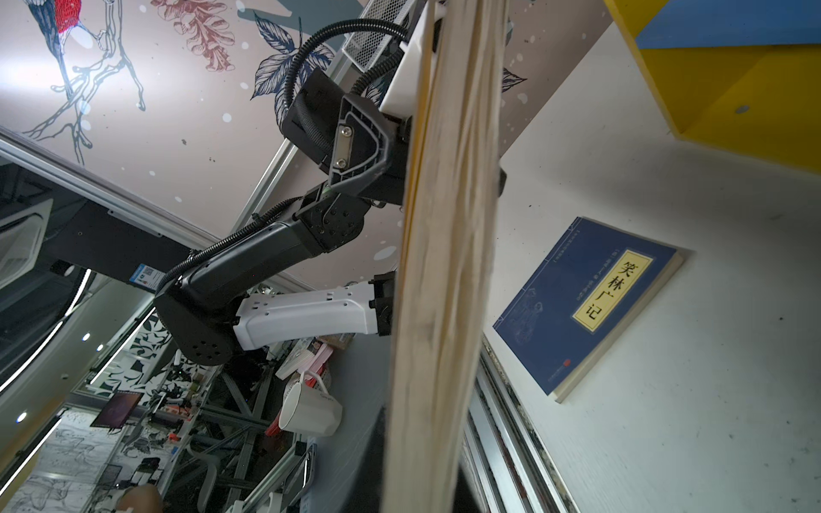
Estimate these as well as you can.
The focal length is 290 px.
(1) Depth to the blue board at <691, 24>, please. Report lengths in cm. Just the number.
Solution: 23.4
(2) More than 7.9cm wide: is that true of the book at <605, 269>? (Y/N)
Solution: Y
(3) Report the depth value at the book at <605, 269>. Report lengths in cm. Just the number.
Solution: 32.8
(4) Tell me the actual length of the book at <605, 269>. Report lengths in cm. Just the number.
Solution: 18.6
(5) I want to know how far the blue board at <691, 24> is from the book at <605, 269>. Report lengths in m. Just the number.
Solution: 0.214
